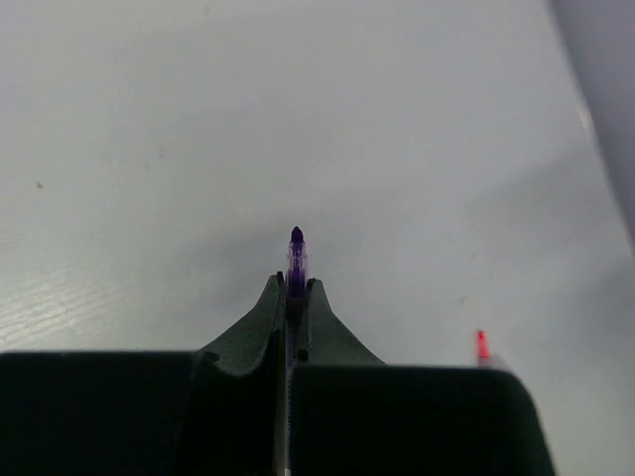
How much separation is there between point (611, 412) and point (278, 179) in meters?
0.505

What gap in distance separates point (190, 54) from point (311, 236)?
0.181m

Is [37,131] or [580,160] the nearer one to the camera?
[37,131]

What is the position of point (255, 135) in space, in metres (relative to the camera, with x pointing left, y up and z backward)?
(0.052, 0.090, -0.331)

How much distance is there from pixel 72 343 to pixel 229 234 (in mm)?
132

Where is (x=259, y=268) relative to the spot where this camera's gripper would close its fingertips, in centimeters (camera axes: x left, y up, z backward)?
(4.1, -0.5, -17.0)

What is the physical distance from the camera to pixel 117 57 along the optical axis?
0.962ft

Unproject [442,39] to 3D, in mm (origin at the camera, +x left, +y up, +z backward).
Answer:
(-142, 228, -436)

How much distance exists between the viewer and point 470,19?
459 millimetres

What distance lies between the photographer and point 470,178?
42.8 cm

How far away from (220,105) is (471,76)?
300 millimetres

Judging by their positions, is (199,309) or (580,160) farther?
(580,160)

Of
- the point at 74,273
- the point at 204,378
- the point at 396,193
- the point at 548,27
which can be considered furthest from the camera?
the point at 548,27

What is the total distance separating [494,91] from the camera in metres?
0.461

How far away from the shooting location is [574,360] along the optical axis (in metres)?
0.465

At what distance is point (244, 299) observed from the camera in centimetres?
31.1

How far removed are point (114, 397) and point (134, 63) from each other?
329mm

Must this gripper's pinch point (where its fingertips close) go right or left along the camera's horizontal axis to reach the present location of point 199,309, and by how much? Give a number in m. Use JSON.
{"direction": "left", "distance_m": 0.083}

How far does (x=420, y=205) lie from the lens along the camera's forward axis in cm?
39.5

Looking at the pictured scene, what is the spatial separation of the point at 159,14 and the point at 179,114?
0.084 meters

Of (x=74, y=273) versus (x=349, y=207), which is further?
(x=349, y=207)

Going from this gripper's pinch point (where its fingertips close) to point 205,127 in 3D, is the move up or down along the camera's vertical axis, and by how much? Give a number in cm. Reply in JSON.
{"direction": "up", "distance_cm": 11.0}

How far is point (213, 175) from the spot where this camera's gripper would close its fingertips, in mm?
194

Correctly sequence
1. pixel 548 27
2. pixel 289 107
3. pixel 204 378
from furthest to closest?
1. pixel 548 27
2. pixel 289 107
3. pixel 204 378

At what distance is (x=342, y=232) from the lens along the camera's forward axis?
1.164 feet

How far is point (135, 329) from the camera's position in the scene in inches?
10.90

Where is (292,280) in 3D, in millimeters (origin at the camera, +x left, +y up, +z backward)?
(8, -14, -137)
